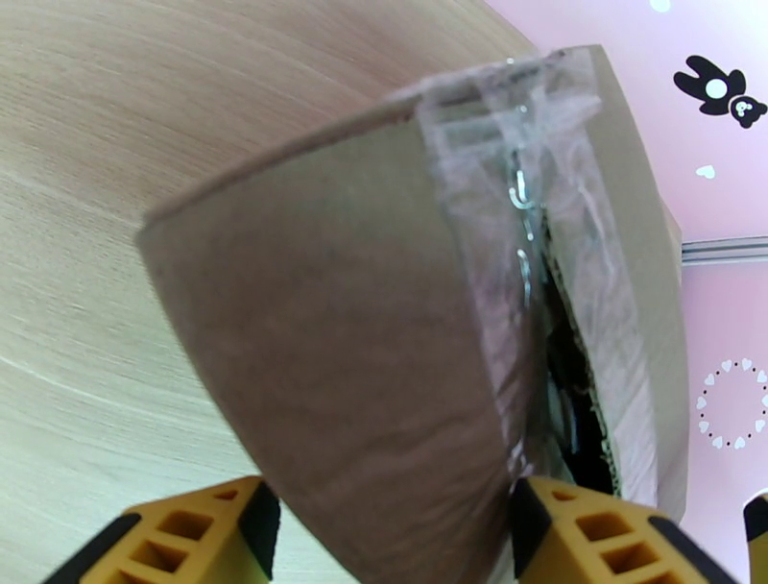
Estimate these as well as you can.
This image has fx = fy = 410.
To reach the box seen at (346, 318), how far do I go left or right, up or down, forward or back? A rough figure will do. Answer in a sentence.
Answer:
To land the fingertips on the box seen at (346, 318), translate the gripper 0 in left, 2 in up and 0 in forward.
